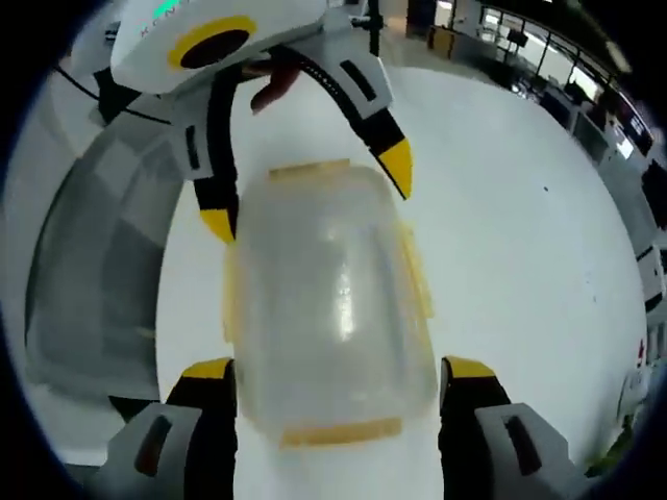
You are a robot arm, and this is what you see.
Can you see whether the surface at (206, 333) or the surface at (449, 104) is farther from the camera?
The surface at (449, 104).
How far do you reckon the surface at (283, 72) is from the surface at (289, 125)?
~22.3cm.
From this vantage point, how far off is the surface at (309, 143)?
~27.7cm.
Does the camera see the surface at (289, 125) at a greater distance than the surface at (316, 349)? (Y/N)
Y.
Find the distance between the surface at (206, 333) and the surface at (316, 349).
~11.3cm.
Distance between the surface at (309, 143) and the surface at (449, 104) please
~32.4cm.
